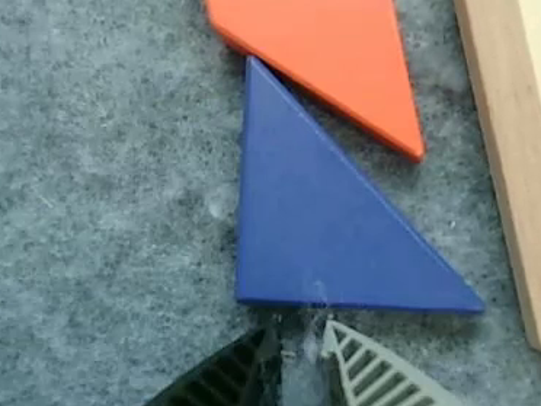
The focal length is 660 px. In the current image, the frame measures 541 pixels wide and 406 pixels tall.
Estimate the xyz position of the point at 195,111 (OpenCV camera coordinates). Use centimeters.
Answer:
(-1.5, -1.9, 13.8)

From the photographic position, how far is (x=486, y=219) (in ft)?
0.420

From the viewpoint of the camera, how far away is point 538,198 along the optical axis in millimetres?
119

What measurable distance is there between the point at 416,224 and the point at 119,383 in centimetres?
6.8

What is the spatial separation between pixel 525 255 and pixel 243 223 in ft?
0.173

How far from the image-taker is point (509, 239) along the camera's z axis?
0.398 ft

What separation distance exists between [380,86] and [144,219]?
0.054m

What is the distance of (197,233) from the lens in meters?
0.135

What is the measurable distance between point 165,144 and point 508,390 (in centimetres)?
8.4

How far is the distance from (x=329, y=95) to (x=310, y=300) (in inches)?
1.54

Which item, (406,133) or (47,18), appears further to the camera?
(47,18)

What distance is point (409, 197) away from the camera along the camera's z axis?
130mm

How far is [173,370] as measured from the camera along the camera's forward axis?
5.22 inches

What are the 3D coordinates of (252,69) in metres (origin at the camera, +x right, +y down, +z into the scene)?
(-0.003, -0.026, 0.128)

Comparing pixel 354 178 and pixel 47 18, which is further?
pixel 47 18

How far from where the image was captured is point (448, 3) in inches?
5.27

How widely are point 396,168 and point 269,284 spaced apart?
3.5 centimetres

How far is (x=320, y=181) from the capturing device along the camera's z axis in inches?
4.87

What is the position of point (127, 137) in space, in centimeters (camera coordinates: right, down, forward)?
(-2.9, -1.3, 13.9)

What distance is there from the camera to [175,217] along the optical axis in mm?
136
